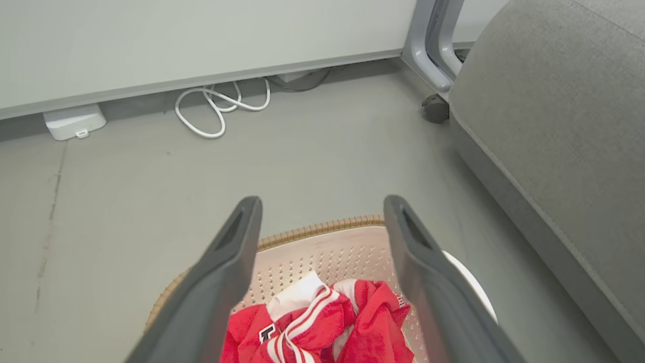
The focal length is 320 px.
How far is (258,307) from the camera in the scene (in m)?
0.376

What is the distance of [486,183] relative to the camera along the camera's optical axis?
20.74 inches

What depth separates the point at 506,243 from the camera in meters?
0.529

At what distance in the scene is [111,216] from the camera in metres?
0.511

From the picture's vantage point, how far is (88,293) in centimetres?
43.7

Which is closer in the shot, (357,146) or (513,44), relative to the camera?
(513,44)

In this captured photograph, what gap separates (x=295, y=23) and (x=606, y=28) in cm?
47.2

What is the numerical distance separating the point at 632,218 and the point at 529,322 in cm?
21.5

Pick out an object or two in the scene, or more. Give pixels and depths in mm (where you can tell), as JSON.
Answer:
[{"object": "clothing", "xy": [319, 350]}, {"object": "basket", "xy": [319, 255], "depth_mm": 374}]

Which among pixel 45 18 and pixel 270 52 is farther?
pixel 270 52

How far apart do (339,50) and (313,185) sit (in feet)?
1.023

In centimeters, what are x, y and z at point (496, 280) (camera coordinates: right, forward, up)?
(27.0, 48.6, -15.4)

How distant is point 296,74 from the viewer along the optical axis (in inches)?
29.22

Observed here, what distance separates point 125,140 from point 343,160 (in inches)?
16.23

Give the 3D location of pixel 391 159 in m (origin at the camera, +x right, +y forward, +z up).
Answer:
(0.137, 0.632, 0.044)

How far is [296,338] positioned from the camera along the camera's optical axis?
0.301m

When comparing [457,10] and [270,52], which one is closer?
[270,52]

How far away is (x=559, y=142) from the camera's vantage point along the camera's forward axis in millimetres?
375
